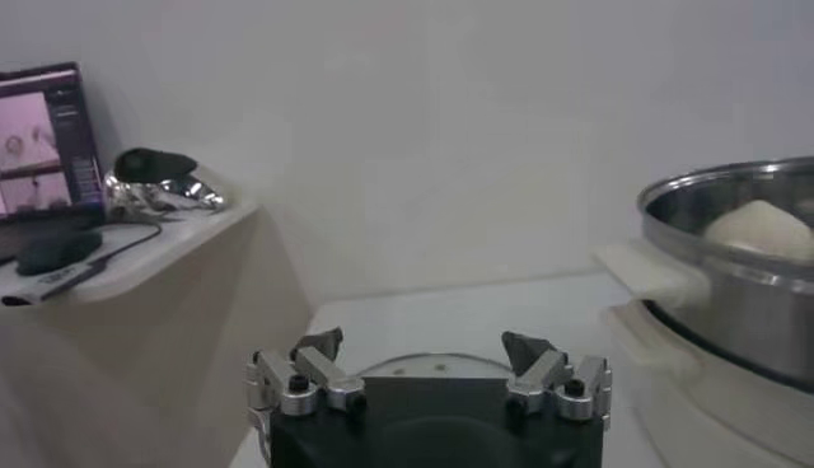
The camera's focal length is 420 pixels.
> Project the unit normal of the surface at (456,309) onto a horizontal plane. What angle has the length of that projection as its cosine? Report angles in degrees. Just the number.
90
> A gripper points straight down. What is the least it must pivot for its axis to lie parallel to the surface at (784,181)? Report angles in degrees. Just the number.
19
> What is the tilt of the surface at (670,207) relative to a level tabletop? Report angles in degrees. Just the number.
72
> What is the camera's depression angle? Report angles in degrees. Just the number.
19
